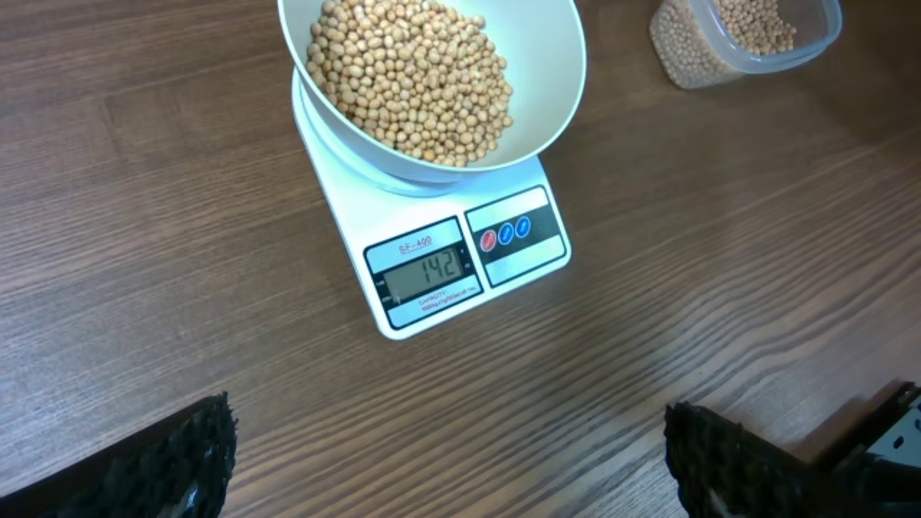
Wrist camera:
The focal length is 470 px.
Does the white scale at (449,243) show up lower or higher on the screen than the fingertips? Higher.
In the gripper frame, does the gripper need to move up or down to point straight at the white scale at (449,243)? Down.
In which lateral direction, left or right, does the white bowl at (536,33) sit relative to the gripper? Right.
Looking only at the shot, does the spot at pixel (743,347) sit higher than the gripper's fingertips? Yes.
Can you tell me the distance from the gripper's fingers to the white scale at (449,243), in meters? Around 0.218 meters.
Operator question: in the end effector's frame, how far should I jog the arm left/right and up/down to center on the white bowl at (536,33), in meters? Right by 0.048 meters, up by 0.071 meters.
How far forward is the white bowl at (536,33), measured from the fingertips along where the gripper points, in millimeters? Around 259 millimeters.
